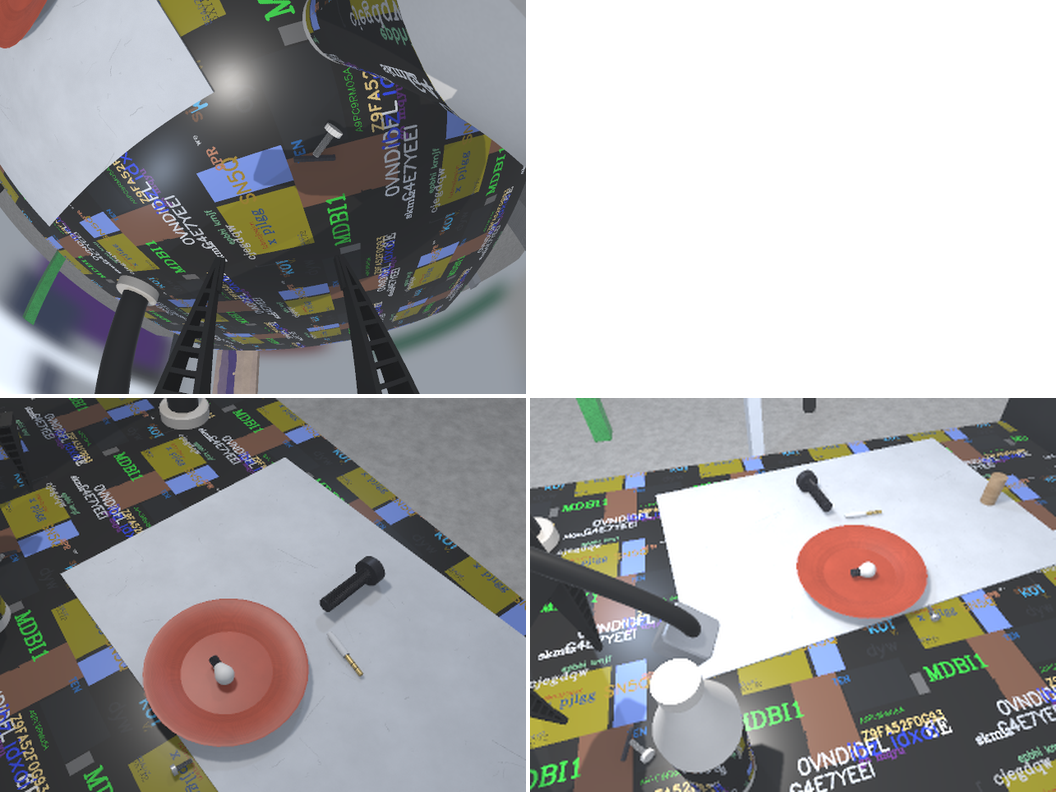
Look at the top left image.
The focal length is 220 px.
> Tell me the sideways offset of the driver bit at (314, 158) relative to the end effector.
right: 3.1 cm
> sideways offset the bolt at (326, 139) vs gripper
right: 3.7 cm
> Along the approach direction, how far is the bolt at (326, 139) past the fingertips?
7.1 cm
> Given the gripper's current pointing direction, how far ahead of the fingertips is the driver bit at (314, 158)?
7.6 cm
